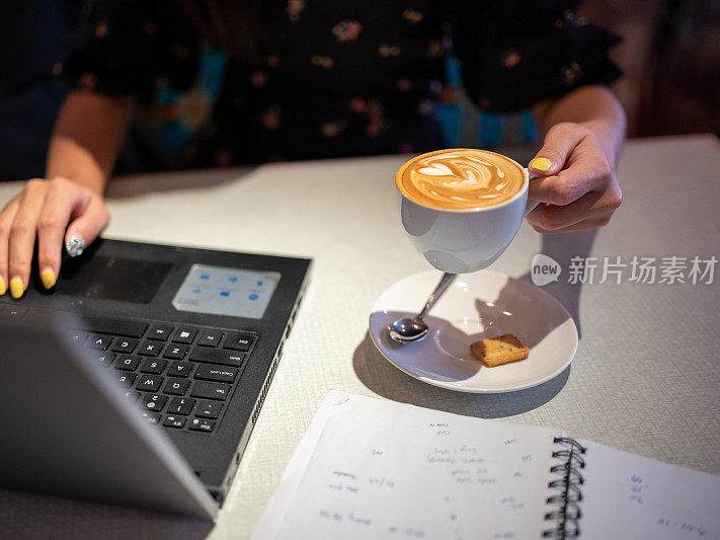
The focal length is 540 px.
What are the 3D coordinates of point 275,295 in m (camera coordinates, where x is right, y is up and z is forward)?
(-0.10, -0.03, 0.65)

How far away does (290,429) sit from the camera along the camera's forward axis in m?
0.52

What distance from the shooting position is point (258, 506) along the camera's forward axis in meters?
0.45

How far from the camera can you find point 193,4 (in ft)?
3.26

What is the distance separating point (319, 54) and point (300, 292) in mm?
627

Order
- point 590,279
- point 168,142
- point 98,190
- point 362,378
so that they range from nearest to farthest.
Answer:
1. point 362,378
2. point 590,279
3. point 98,190
4. point 168,142

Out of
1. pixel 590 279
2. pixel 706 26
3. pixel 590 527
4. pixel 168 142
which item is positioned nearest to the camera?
pixel 590 527

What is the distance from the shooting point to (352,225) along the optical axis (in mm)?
851

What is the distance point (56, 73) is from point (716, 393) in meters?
1.15

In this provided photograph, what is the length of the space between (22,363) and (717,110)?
10.4ft

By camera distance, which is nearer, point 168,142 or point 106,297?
point 106,297

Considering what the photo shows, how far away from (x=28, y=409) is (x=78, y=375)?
70mm

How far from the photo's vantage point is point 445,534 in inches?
16.4

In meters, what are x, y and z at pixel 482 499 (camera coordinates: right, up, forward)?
(0.10, -0.19, 0.44)

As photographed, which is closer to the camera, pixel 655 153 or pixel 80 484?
pixel 80 484

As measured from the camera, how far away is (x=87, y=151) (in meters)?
0.95

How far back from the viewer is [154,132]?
1.32 meters

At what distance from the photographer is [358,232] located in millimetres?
834

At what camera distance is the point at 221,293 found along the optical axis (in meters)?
0.65

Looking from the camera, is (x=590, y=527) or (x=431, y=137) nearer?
(x=590, y=527)

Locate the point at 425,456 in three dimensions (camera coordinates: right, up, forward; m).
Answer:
(0.06, -0.16, 0.47)

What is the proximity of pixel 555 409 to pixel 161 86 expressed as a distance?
3.59ft

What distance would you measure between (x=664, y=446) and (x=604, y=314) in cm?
20
